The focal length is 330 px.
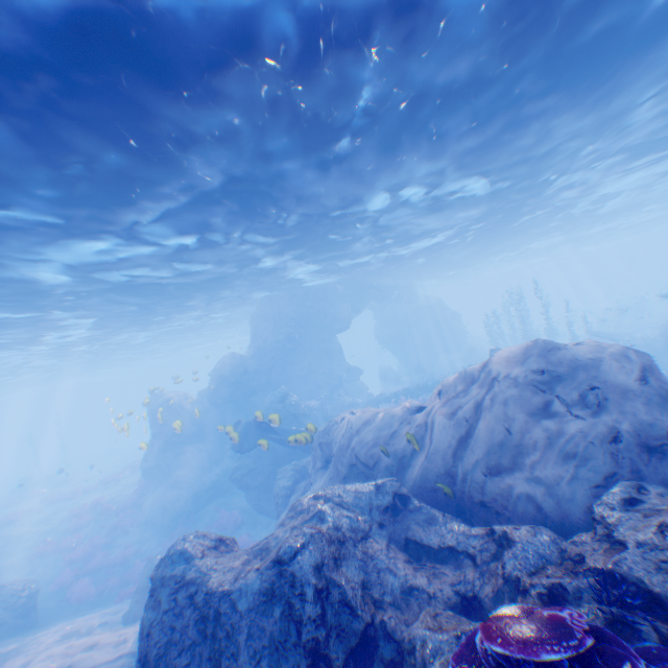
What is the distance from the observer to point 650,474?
5.33 metres

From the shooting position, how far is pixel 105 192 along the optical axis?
9.59 m

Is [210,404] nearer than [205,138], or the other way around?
[205,138]

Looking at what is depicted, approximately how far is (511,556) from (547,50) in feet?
37.6

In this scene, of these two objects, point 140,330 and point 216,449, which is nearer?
point 216,449

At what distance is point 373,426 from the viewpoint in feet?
35.5

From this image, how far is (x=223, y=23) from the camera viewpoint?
5848 millimetres

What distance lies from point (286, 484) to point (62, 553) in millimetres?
17107

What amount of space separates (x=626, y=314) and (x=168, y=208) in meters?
51.8

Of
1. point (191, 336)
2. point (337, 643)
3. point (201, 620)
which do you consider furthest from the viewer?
point (191, 336)

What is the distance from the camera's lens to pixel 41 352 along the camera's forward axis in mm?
28359

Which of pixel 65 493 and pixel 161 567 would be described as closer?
pixel 161 567

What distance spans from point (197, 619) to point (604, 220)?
152 feet

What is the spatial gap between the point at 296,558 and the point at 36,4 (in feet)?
30.4

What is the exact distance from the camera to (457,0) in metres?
6.55

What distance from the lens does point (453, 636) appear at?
3871mm

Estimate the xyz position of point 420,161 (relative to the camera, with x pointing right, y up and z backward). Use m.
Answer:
(3.22, 6.47, -12.51)

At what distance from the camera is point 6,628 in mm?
13141

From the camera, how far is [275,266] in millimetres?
21141

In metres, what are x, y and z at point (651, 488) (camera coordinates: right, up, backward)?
(4.52, -2.20, -4.75)

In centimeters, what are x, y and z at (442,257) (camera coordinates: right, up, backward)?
(1046, 743, -3234)

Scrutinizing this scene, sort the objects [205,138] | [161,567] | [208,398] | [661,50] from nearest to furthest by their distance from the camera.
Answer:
[161,567]
[205,138]
[661,50]
[208,398]

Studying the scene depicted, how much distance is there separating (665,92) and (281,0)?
48.4ft
